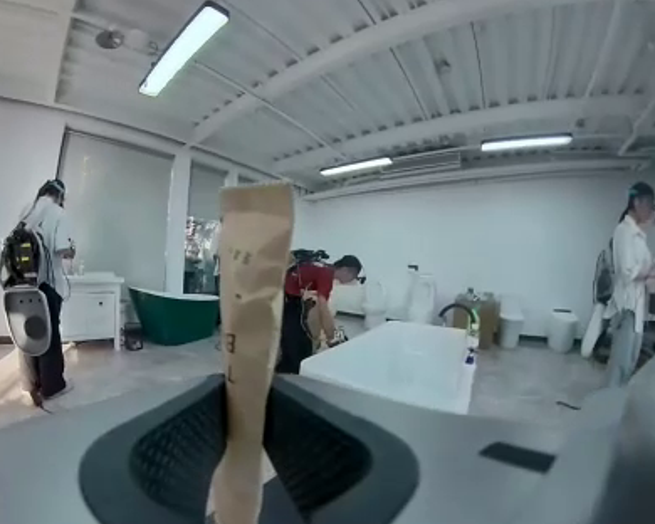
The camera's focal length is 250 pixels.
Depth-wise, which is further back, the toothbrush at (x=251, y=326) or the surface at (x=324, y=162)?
Seen from the camera, of the toothbrush at (x=251, y=326) and the surface at (x=324, y=162) the further one is the surface at (x=324, y=162).
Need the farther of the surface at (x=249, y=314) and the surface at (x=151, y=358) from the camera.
Looking at the surface at (x=249, y=314) and the surface at (x=151, y=358), the one further back is the surface at (x=151, y=358).
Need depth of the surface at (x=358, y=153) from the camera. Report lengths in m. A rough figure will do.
The surface at (x=358, y=153) lies at roughly 3.8 meters from the camera.
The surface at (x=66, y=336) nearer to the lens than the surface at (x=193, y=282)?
Yes.
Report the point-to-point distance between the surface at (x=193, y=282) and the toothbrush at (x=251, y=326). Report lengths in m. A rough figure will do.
The surface at (x=193, y=282) and the toothbrush at (x=251, y=326) are 3.9 meters apart.
